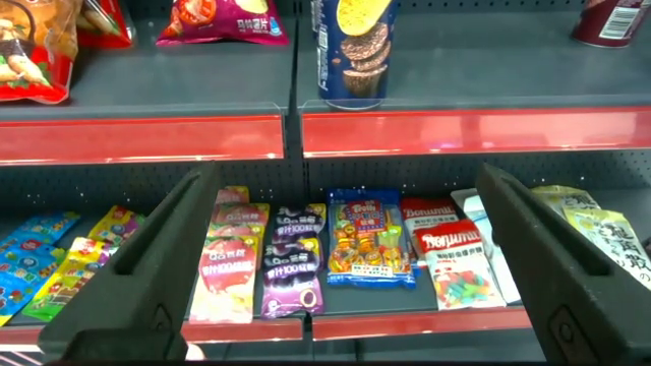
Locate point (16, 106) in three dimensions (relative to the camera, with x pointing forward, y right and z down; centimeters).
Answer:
(31.5, -29.1, -7.6)

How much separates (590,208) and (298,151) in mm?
757

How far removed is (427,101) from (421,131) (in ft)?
0.096

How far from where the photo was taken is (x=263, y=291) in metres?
0.602

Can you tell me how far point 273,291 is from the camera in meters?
0.599

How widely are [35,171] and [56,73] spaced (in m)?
0.613

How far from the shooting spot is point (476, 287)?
60.8 cm

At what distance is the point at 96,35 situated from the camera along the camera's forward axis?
42.6cm

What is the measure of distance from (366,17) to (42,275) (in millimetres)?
853

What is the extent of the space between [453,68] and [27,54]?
427 mm

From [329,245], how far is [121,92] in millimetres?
456

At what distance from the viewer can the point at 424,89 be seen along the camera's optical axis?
32.5 cm

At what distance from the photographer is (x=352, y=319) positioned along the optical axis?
591 millimetres

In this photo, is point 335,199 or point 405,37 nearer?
point 405,37

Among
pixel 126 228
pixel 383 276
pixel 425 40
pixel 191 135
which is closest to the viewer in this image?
pixel 191 135

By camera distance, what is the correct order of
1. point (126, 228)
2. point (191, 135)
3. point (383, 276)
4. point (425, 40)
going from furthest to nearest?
point (126, 228), point (383, 276), point (425, 40), point (191, 135)

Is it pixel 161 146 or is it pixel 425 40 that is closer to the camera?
pixel 161 146

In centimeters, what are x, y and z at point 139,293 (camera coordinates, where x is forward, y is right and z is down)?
(7.5, -4.2, 2.4)

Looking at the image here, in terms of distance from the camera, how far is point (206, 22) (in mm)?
411

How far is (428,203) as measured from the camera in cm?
73.7

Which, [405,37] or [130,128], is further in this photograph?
[405,37]

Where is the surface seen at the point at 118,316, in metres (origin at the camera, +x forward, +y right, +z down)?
(0.069, -0.043, 0.027)

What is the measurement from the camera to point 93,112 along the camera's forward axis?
0.303 metres
